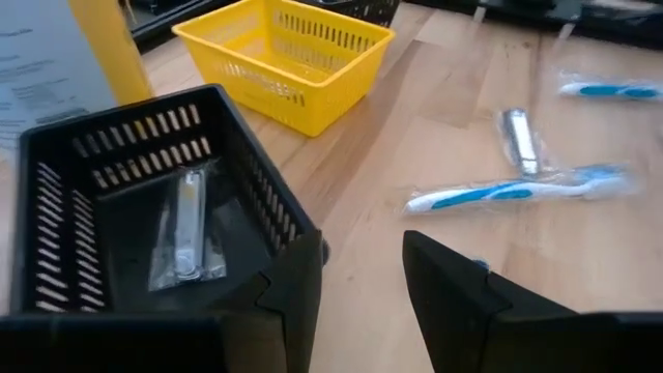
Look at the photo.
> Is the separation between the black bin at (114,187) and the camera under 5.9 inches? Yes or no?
no
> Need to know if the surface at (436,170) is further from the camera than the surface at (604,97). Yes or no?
no
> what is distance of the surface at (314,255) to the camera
3.5 inches
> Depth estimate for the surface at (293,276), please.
2.9 inches
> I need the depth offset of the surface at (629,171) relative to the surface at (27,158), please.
3.4 inches
